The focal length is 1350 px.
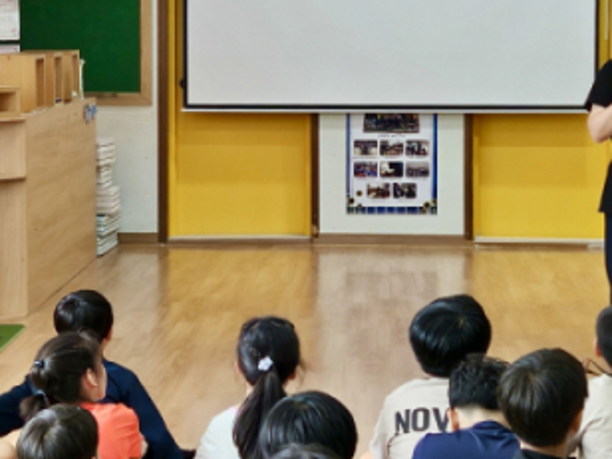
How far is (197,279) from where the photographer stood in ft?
25.0

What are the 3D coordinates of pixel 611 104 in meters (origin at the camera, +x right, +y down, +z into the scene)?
(1.02, -0.42, 4.57)

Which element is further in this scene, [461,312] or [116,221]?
[116,221]

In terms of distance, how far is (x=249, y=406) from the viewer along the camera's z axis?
290 centimetres

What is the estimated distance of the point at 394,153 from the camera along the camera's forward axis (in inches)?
349

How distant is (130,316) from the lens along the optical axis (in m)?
6.54

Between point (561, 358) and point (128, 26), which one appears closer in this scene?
point (561, 358)

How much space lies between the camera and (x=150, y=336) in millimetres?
6076

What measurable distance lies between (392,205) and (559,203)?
1084 millimetres

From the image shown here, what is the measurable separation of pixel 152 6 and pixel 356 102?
4.80 ft

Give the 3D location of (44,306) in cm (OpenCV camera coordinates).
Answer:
(-130, 38, 667)

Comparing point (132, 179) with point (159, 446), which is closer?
point (159, 446)

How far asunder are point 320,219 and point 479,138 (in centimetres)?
117

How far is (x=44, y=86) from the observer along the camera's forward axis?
7137 mm

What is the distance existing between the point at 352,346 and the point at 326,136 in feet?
10.6

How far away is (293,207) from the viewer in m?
9.01

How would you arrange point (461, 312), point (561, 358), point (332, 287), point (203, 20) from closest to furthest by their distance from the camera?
point (561, 358) → point (461, 312) → point (332, 287) → point (203, 20)

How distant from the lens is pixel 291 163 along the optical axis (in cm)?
897

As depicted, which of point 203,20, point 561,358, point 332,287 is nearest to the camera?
point 561,358

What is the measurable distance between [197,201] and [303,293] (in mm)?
2034

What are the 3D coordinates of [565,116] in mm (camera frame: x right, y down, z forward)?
(1670, -729, 8777)

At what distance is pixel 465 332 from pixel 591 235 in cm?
598

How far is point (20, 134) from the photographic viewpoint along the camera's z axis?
6.33m
